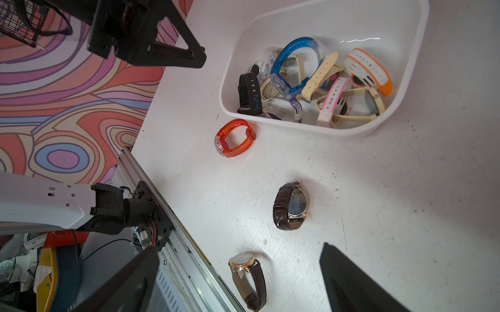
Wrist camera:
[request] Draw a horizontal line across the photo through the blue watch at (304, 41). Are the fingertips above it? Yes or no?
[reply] no
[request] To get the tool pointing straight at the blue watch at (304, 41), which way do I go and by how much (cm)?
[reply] 9.1 cm right / 11.3 cm up
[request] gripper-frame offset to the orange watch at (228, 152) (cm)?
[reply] 2.9 cm left / 5.3 cm down / 23.2 cm forward
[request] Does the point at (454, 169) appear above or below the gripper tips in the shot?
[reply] above
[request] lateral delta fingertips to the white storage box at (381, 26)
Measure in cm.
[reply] 17.6 cm right
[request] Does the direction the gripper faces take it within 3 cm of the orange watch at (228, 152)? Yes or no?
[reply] no
